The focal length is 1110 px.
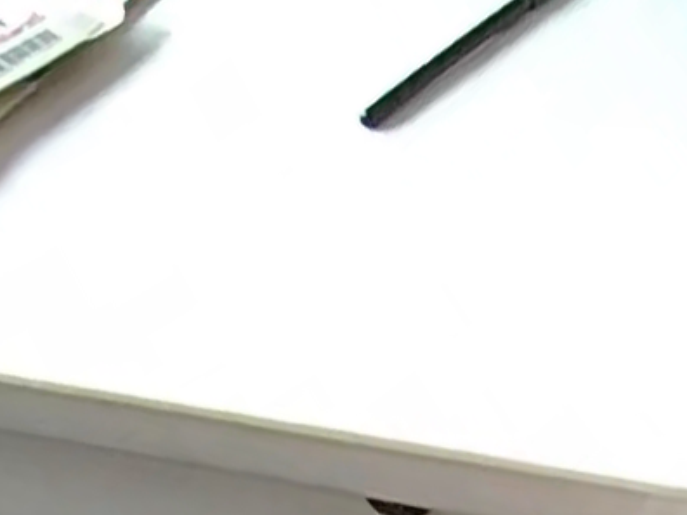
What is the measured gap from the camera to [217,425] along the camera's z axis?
30.8cm

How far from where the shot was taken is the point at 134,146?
45.6 centimetres

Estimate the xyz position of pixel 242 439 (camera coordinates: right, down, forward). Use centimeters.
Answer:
(-2.9, 5.2, 31.3)

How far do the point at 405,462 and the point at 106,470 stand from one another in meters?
0.11

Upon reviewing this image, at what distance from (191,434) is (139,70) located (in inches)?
7.99

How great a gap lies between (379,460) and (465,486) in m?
0.03

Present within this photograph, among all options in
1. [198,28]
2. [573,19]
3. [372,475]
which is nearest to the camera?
[372,475]

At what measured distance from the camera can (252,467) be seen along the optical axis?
324 millimetres

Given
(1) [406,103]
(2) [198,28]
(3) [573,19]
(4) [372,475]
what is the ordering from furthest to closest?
(2) [198,28]
(3) [573,19]
(1) [406,103]
(4) [372,475]

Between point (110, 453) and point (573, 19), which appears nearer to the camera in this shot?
point (110, 453)

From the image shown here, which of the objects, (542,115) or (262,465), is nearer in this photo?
(262,465)

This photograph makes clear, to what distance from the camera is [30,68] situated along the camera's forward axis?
43.6 cm

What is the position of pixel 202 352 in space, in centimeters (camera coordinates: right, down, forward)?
(-6.6, 4.4, 51.3)

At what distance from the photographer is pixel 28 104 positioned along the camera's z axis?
433 mm

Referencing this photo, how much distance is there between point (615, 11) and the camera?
0.48m

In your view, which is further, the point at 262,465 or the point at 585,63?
the point at 585,63

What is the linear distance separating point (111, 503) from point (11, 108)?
15.8 cm

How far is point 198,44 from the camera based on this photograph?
0.52m

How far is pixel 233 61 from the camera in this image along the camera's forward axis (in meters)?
0.54

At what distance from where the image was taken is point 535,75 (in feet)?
1.46

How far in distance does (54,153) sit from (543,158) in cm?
18.9

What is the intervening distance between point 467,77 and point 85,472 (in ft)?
0.69

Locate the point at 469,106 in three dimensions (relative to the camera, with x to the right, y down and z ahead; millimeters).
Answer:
(49, -58, 433)
